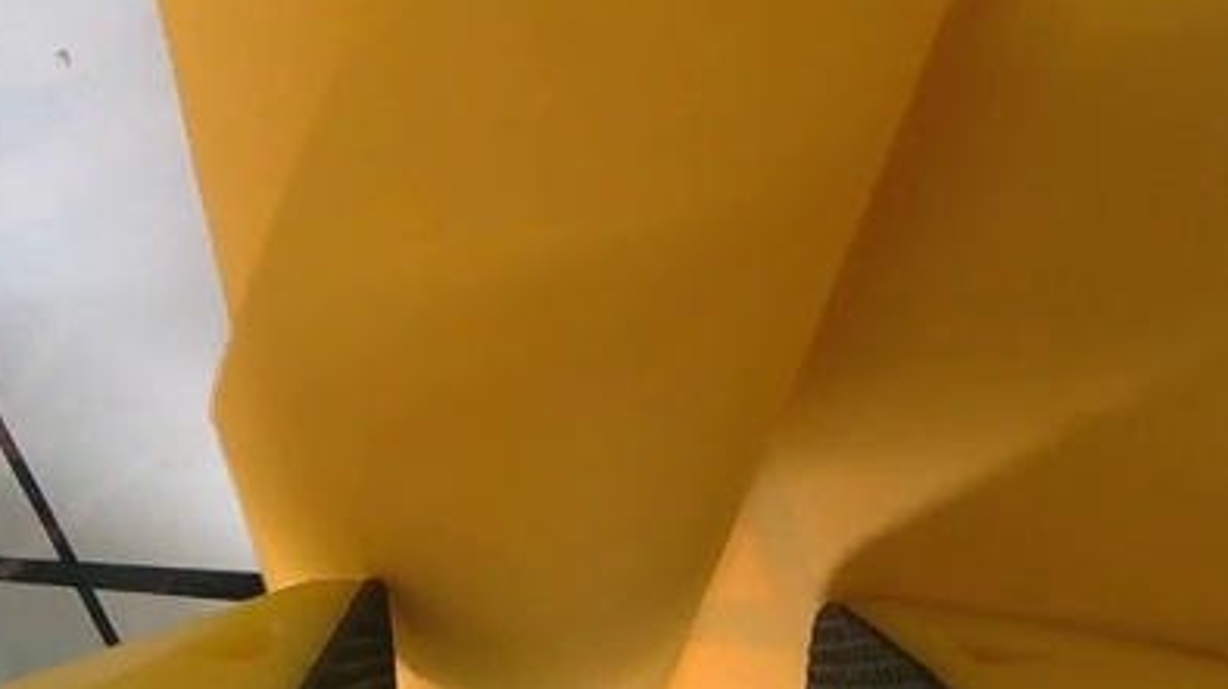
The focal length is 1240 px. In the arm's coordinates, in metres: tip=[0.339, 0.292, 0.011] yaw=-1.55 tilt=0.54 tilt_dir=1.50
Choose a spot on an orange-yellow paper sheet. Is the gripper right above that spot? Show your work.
Orange-yellow paper sheet: at (1185, 356)
Spot straight below the gripper: (640, 620)
Error right in the image: about 0.033 m
Error up in the image: about 0.031 m
Image right, in the arm's axes = (cos(yaw), sin(yaw)) = (cos(-1.55), sin(-1.55)) = (0.021, -1.000)
Image up, in the arm's axes = (-sin(yaw), cos(yaw)) = (1.000, 0.021)
Move = error right * image right + error up * image up = 0.033 * (0.021, -1.000) + 0.031 * (1.000, 0.021) = (0.032, -0.032) m
Target = tip + move = (0.339, 0.292) + (0.032, -0.032) = (0.371, 0.260) m
Length of the move = sqrt(0.032^2 + (-0.032)^2) = 0.045 m
Lined up (within 0.02 m)? 0.045 >= 0.02, so no
